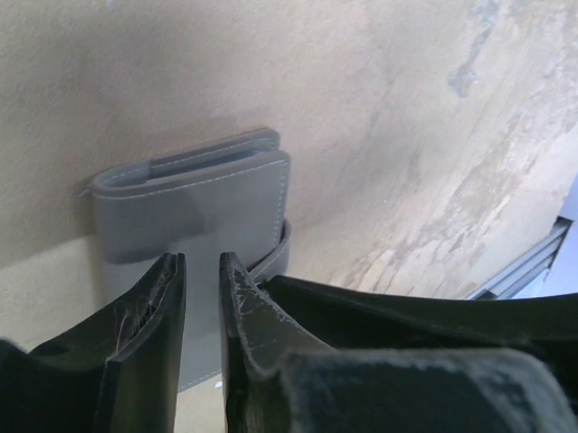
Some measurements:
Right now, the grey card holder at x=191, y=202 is 0.8 inches from the gripper tips.
